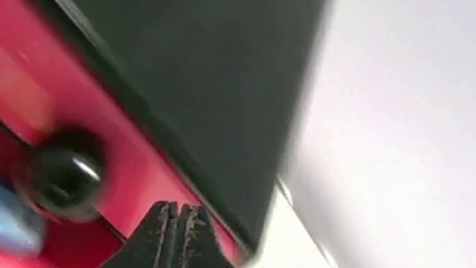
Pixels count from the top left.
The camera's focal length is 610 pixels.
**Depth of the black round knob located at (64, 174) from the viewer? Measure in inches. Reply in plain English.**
Along the camera's viewing axis, the black round knob located at (64, 174) is 7.6 inches out.

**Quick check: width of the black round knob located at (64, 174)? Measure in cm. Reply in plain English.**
The estimated width of the black round knob located at (64, 174) is 2.6 centimetres.

